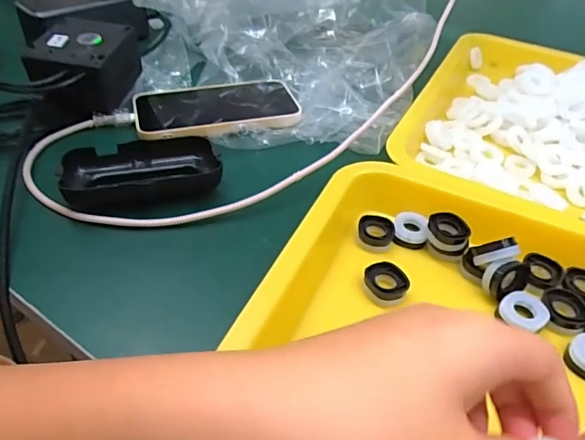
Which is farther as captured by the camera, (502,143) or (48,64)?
(502,143)

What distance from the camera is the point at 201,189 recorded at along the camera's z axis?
1.098 feet

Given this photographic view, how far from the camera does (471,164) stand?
1.261ft

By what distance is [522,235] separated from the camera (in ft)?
1.030

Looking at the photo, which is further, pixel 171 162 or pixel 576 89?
pixel 576 89

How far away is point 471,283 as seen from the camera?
0.963 feet

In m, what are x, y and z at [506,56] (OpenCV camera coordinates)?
(0.247, -0.189, 0.545)

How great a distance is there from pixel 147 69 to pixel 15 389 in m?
0.395

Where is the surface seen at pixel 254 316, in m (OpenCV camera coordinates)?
(-0.019, 0.049, 0.228)

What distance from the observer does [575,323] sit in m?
0.269

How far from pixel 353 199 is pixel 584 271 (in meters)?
0.152

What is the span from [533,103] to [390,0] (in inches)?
7.20

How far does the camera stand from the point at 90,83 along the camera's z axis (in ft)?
1.194

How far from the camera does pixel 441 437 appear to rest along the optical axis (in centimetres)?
12.7

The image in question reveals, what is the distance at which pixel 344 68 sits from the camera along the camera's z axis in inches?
17.87

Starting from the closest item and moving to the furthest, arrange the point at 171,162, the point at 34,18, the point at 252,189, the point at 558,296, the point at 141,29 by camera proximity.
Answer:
the point at 558,296 → the point at 171,162 → the point at 252,189 → the point at 34,18 → the point at 141,29

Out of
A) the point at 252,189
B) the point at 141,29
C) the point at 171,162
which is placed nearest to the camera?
the point at 171,162

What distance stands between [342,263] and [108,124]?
0.237 meters

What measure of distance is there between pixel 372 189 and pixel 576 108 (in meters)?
0.226

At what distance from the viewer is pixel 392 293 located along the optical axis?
0.907 feet

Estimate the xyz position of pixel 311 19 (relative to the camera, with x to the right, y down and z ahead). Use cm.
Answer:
(2.0, -21.6, 50.1)

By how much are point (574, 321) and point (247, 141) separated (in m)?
0.264

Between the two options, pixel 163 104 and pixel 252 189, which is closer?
pixel 252 189
